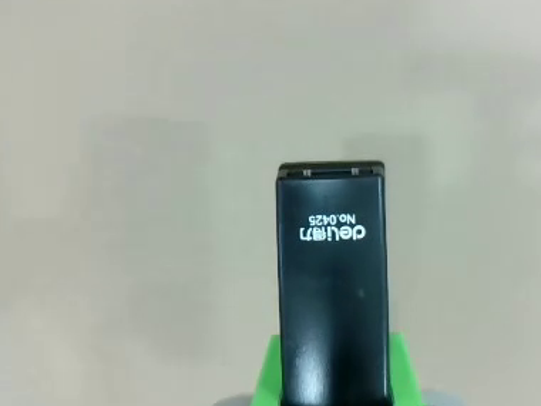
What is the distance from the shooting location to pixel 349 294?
0.388 feet

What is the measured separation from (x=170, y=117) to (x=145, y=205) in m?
0.045

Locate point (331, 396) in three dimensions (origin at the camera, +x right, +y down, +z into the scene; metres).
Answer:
(0.014, 0.046, 0.115)

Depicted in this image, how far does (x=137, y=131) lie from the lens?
0.247m

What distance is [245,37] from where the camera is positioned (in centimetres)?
23.3

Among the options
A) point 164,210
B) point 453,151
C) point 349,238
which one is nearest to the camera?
point 349,238

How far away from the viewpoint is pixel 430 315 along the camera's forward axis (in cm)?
24.6

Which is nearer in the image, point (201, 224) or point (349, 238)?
point (349, 238)

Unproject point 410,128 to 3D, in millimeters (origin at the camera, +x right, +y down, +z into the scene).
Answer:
(64, -35, 231)

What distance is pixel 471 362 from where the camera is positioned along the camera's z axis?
0.814 feet

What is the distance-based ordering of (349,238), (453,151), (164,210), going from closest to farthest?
(349,238)
(453,151)
(164,210)

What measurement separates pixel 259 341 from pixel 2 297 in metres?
0.155

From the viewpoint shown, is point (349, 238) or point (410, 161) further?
point (410, 161)

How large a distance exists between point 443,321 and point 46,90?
0.775ft

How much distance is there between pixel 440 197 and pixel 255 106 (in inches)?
3.83

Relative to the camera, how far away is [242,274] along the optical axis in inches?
9.98

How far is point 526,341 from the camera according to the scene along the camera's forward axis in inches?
9.55

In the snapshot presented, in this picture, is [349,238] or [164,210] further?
[164,210]

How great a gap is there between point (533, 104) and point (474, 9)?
0.054 metres

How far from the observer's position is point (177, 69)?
23.9 cm

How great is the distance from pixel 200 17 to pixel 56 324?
182mm

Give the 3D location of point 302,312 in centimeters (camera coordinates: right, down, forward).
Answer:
(0.7, 2.6, 11.9)

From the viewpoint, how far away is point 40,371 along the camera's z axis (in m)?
0.280
